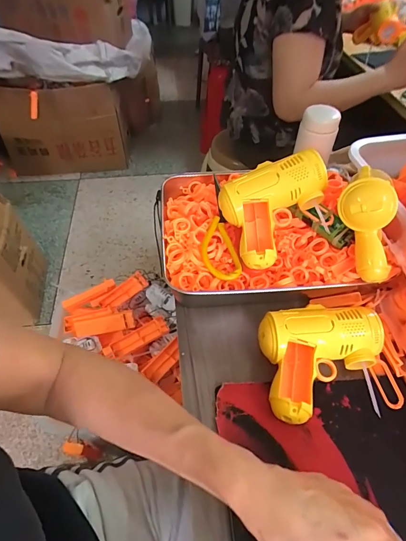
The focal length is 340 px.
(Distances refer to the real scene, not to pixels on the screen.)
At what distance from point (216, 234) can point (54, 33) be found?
1895mm

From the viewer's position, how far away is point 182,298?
0.446 m

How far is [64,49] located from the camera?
1473 mm

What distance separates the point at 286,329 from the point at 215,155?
3.029ft

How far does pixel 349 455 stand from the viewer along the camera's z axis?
0.338 meters

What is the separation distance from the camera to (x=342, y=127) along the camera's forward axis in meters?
0.859

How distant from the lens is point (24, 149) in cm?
168.6

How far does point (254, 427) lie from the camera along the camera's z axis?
14.00 inches

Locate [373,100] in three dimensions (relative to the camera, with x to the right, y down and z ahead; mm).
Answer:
(429, -429, 854)

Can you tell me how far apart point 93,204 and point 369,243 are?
4.655ft

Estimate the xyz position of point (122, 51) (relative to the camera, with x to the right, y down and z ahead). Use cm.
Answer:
(-37.3, -101.4, 157.4)

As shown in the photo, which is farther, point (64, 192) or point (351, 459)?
point (64, 192)

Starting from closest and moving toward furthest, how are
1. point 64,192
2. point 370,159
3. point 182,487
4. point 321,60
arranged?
point 182,487 < point 370,159 < point 321,60 < point 64,192

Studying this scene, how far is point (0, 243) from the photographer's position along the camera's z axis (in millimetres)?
1056

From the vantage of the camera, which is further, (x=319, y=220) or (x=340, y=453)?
(x=319, y=220)

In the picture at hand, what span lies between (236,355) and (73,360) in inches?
7.43

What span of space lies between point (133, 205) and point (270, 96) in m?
0.930

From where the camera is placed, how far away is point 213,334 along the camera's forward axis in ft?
1.401

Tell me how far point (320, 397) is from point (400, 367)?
0.327 ft

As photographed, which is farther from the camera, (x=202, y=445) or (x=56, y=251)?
(x=56, y=251)

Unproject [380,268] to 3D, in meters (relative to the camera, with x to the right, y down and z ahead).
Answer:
(0.201, -0.002, 0.383)

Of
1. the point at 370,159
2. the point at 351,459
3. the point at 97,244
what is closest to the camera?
the point at 351,459

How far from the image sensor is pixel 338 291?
1.449ft
